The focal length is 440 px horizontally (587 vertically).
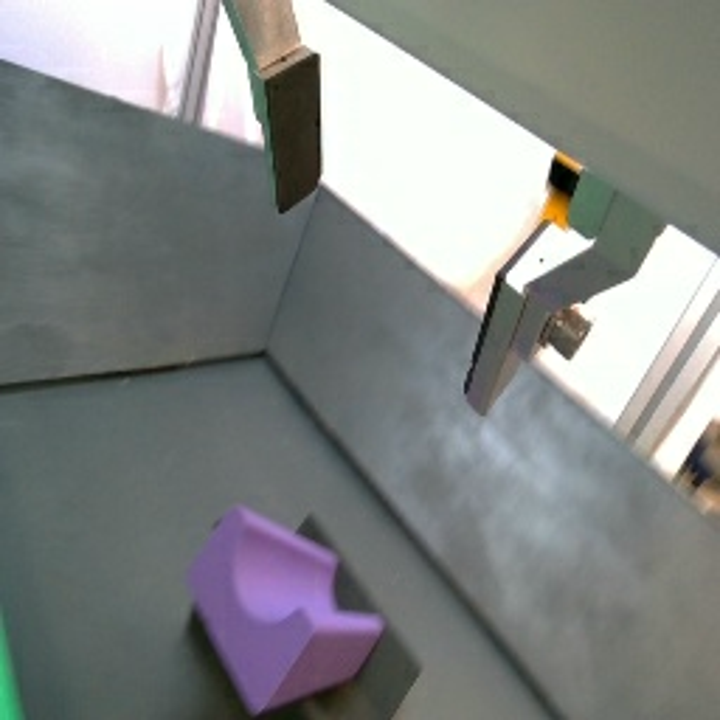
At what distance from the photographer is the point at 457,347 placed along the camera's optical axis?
51.4 centimetres

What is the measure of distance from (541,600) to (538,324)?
1.205ft

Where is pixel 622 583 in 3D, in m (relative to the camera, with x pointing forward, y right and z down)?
(0.395, 0.246, 0.150)

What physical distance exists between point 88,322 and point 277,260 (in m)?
0.243

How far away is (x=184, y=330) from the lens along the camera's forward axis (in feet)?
1.544

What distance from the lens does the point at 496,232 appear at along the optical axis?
0.611m

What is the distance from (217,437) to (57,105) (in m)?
0.268

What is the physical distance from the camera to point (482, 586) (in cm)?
41.2

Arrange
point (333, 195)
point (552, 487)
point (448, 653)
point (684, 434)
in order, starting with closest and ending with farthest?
point (448, 653), point (552, 487), point (684, 434), point (333, 195)

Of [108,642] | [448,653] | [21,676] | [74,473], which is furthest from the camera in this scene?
[448,653]

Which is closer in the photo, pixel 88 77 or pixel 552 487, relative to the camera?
pixel 552 487

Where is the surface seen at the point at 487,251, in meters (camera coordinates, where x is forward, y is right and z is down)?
(0.621, 0.193, -0.118)

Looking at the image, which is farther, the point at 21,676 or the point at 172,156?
the point at 172,156

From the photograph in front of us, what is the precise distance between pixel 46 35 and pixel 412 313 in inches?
30.73

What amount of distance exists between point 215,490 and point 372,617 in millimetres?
159

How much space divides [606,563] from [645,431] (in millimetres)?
143

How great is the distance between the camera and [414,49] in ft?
0.249

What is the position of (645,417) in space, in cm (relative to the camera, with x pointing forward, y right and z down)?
(48.2, 32.5, 4.5)

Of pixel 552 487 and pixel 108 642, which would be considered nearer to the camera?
pixel 108 642

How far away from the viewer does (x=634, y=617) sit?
38.5cm

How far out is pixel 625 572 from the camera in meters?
0.399

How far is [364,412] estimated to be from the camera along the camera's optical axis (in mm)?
500

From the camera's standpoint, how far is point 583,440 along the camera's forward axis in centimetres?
45.2
